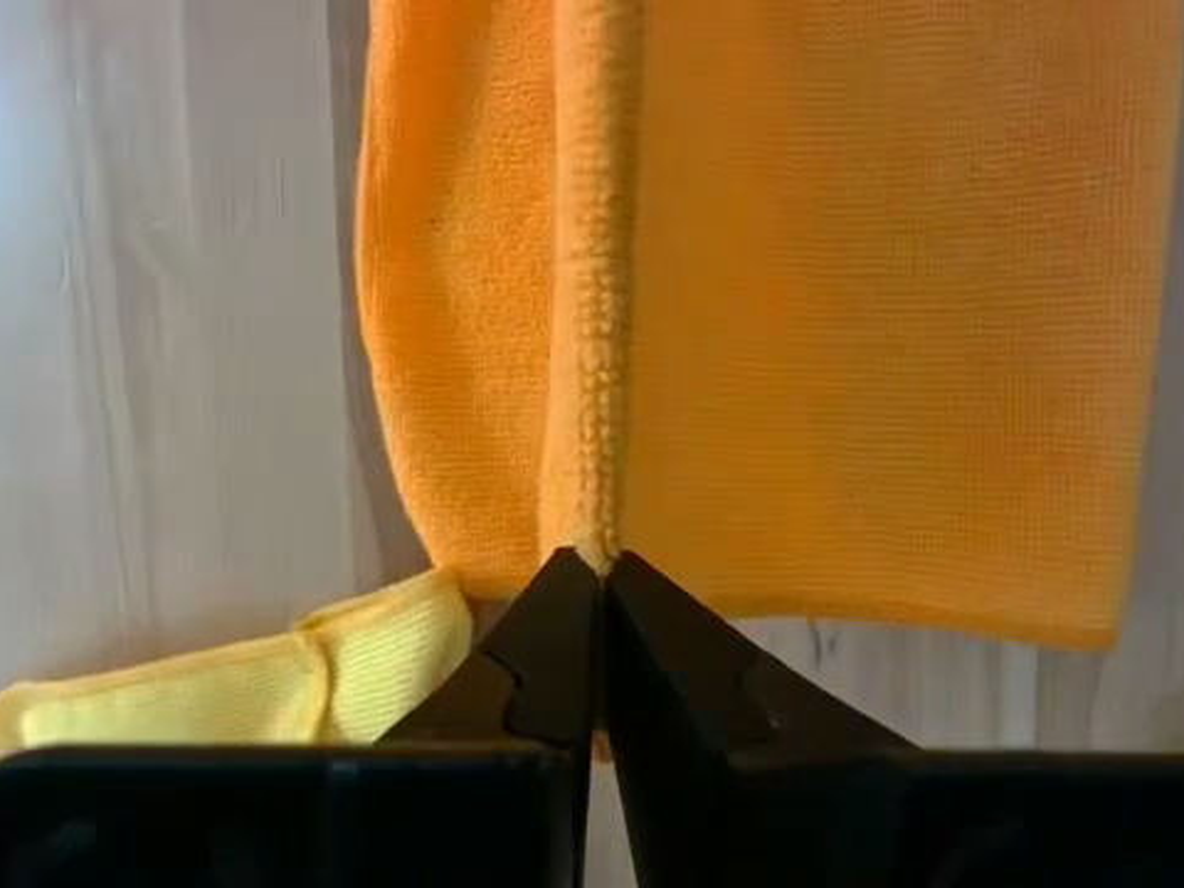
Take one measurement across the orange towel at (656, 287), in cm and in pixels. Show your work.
True span ≈ 18.0 cm
Endpoints: (359, 265), (1155, 325)
Span in pixels = sqrt((1155 - 359)^2 + (325 - 265)^2) = 798 px
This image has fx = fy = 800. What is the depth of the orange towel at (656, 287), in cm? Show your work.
Depth = focal length * true span / span in pixels = 800 * 18.0 / 798 = 18.0 cm
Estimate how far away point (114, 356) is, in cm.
23.7
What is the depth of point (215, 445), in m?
0.233
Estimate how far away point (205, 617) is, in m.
0.241
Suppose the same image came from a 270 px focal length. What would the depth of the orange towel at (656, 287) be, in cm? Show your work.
Depth = focal length * true span / span in pixels = 270 * 18.0 / 798 = 6.1 cm
